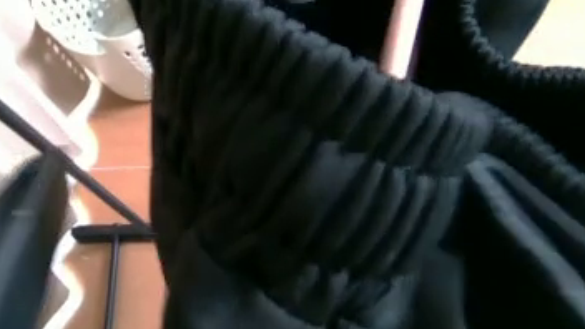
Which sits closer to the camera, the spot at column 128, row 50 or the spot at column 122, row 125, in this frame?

The spot at column 128, row 50.

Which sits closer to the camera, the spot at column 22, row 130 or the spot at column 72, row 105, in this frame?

The spot at column 22, row 130.

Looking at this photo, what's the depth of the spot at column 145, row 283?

Around 1.24 metres.

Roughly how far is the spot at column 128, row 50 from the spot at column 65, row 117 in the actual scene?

Around 0.30 metres.

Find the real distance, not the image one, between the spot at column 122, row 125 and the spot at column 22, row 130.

Around 0.69 metres.

